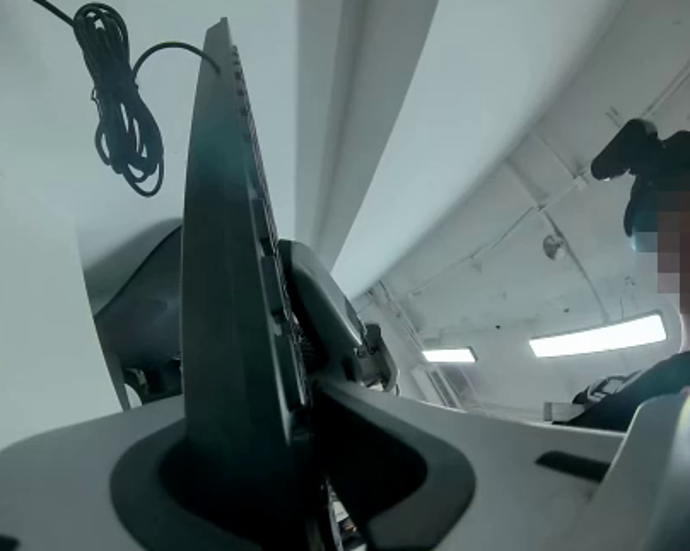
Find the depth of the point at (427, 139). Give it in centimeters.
About 77.2 centimeters from the camera.
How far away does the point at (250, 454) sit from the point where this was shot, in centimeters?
Close to 6.2 centimeters.
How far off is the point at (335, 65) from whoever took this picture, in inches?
The depth is 14.3 inches.
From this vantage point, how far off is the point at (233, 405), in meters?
0.067 meters from the camera.
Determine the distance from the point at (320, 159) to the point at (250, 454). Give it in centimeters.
Best guess: 64.5 centimeters.
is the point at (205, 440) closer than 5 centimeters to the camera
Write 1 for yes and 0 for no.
0
